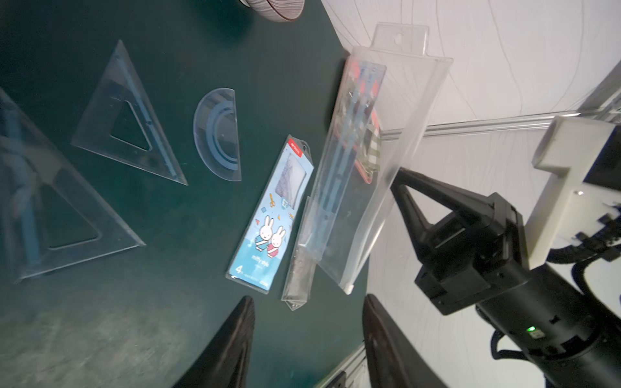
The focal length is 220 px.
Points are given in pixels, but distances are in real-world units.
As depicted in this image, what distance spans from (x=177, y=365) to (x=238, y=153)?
22.1 cm

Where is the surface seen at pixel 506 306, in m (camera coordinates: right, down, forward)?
(0.136, 0.076, 0.149)

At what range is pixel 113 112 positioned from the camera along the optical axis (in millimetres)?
173

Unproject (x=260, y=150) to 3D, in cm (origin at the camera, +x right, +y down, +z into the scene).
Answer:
(-6.6, -5.0, 31.0)

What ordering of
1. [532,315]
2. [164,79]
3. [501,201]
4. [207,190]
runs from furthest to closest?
[207,190], [164,79], [501,201], [532,315]

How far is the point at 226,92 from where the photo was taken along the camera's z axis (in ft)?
0.854

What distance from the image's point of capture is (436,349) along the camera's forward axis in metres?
0.654

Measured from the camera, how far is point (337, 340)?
543mm

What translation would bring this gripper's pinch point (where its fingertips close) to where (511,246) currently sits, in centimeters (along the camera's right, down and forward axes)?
(13.8, -1.3, 5.1)

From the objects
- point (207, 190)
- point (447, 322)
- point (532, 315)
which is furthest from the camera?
point (447, 322)

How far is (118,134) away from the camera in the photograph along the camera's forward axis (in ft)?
0.578

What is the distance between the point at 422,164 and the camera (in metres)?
0.812

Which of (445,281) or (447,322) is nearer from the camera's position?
(445,281)

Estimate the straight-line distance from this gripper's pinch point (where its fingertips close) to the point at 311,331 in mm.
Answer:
409

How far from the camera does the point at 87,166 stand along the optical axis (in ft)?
0.529

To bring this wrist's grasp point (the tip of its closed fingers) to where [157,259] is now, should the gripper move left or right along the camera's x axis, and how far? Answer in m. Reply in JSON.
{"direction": "left", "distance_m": 0.139}

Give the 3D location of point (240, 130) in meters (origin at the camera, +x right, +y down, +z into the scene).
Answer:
(-0.085, -0.068, 0.279)

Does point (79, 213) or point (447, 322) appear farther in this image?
point (447, 322)

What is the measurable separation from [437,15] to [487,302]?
52.0 centimetres

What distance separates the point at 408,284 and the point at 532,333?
0.655m

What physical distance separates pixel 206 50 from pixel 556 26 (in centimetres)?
63.7

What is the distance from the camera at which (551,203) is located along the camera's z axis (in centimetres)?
13.4

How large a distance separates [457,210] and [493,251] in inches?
1.35

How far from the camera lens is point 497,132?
0.718m

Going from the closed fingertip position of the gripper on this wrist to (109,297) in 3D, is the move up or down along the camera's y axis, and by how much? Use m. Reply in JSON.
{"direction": "down", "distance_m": 0.032}

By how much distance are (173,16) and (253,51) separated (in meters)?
0.103

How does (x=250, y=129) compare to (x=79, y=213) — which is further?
(x=250, y=129)
